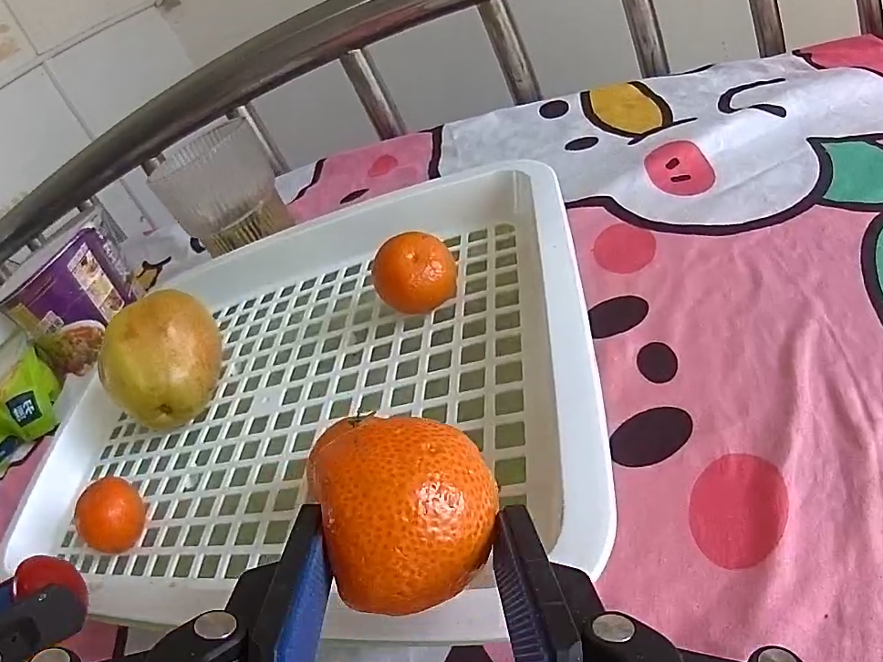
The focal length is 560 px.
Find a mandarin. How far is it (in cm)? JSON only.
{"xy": [409, 493], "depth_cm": 10.5}
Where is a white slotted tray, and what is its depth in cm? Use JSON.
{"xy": [500, 362], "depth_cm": 22.7}
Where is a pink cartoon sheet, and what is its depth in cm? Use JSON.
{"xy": [859, 469], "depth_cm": 13.9}
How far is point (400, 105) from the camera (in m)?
1.467
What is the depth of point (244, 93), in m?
0.506
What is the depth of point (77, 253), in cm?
38.0
